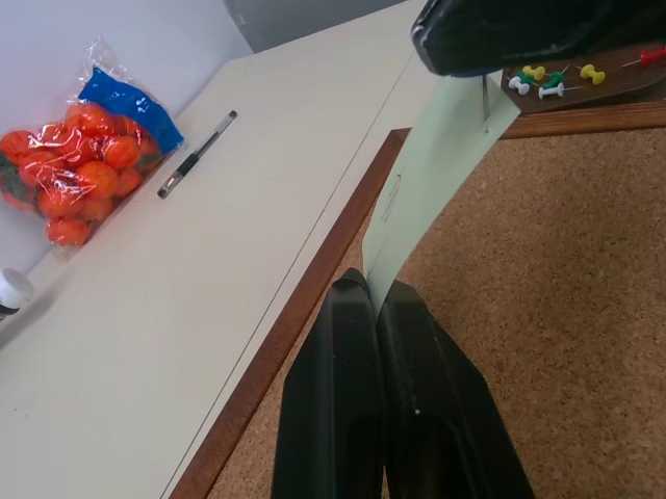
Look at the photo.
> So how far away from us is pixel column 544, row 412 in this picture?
Around 13.2 centimeters
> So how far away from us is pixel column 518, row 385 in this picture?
Around 14.1 centimeters
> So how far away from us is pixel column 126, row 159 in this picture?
Around 46.5 centimeters
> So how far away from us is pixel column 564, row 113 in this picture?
Around 21.4 centimeters
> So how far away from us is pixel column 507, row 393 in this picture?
Around 14.1 centimeters
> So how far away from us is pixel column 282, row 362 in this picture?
Around 19.9 centimeters
